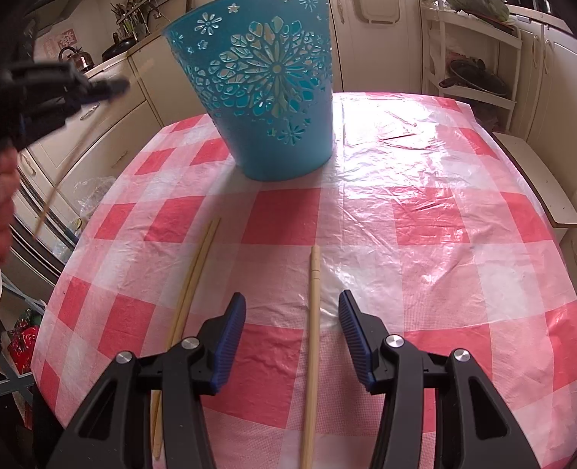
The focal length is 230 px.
**Could you estimate how far the single chopstick at (x=314, y=328) is from the camera?**
11.7 cm

**How much more distant than point (x=340, y=359) is point (x=307, y=110)?**
5.0 cm

**Estimate the camera's range to point (x=192, y=121).**
35.5 cm

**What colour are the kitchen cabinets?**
Cream or off-white

**Point (x=467, y=345) closer than point (x=359, y=164)?**
yes

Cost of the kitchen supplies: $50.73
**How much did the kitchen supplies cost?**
$50.73

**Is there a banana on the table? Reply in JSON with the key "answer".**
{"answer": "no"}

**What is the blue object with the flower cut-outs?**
It is a bucket-like container.

